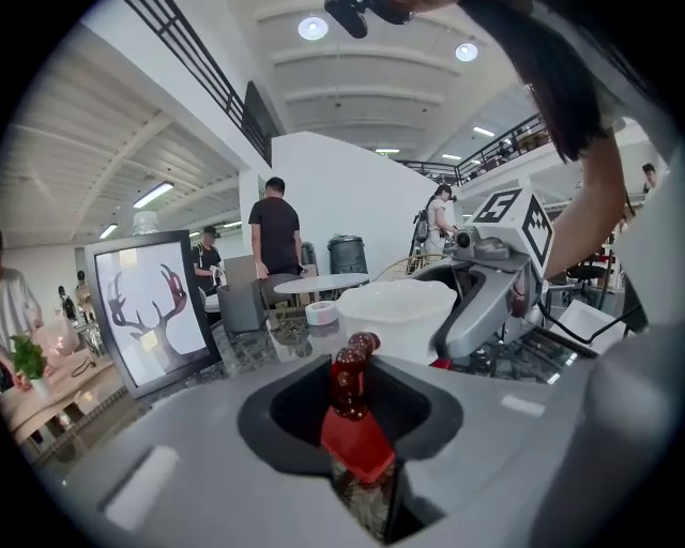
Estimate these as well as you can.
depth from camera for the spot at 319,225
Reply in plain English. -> The depth is 285 cm.
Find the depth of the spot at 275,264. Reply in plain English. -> Its depth is about 139 cm.
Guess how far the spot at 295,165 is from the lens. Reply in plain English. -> About 275 cm.
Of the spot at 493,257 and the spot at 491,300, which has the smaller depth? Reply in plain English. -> That would be the spot at 491,300.
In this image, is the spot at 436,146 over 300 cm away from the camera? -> Yes.
